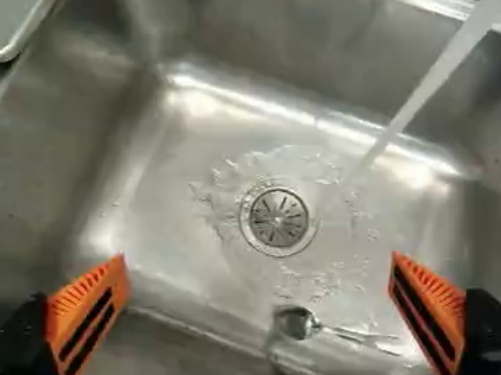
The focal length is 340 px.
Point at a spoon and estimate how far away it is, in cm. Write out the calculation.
Position in the image: (296, 322)
Edges: (275, 316), (399, 355)
Span in pixels = sqrt((399 - 275)**2 + (355 - 316)**2) = 130 px
Physical span ~ 16.8 cm
Distance from the camera = focal length * physical span / span in pixels = 340 * 16.8 / 130 = 43.9 cm
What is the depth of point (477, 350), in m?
0.113
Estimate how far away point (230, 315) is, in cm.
45.3
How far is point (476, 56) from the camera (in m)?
0.359
